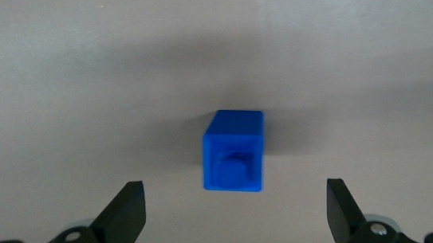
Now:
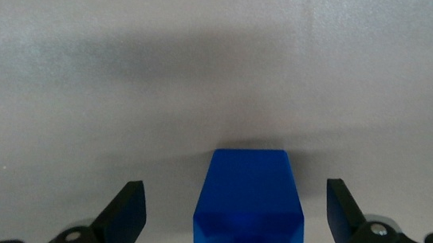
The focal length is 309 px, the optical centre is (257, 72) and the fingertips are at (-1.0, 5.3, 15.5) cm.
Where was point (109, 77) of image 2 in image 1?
[144, 66]
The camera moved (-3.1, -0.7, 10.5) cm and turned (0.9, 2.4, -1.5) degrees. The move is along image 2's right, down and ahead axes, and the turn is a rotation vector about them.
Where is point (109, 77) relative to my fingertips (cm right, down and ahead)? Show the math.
In image 1: (144, 66)
Lens distortion: small
With the camera's turn undone = (144, 66) rotated by (-0.9, -2.4, 1.5) degrees = (129, 68)
Shift in x = 129 - 109 = 20 px
Pixels from centre = 129 - 257 = -128 px
Depth = (focal length · move right - pixels from centre · move ahead) / shift = (309 · (-3.1) - (-128) · 10.5) / 20 = (-957.9 - (-1344)) / 20 = 386.1 / 20 = 19.3 cm
Right of the camera ≈ -9.4 cm
Down from the camera ≈ 0.3 cm
Offset = (right, down, depth) - fingertips = (-9.4, 0.3, 19.3) - (-1.0, 5.3, 15.5) = (-8.4, -5.0, 3.8) cm
Between the fingers? no
